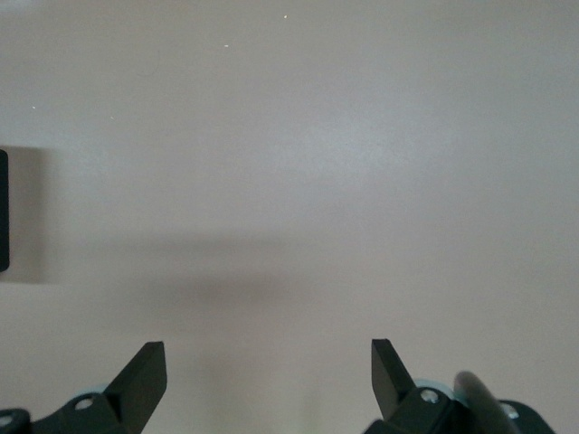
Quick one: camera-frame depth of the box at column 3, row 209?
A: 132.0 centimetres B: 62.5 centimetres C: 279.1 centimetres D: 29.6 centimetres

B

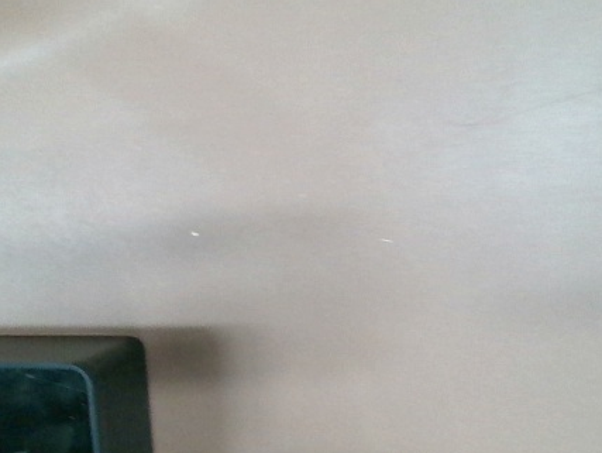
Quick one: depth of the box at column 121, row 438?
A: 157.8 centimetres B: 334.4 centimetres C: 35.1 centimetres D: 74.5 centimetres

C

